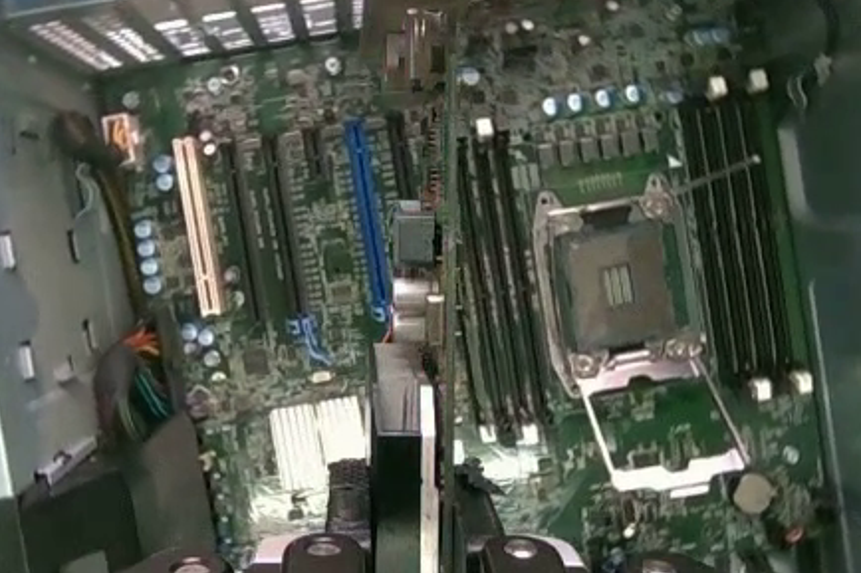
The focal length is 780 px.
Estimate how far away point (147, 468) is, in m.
0.293
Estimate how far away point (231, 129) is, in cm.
38.0
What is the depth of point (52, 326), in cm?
29.0
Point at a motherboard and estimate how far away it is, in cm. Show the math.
Location: (617, 115)
Endpoints: (183, 355), (788, 242)
Span in pixels = sqrt((788 - 183)^2 + (355 - 242)^2) = 615 px
True span ≈ 30.2 cm
Depth = focal length * true span / span in pixels = 780 * 30.2 / 615 = 38.3 cm
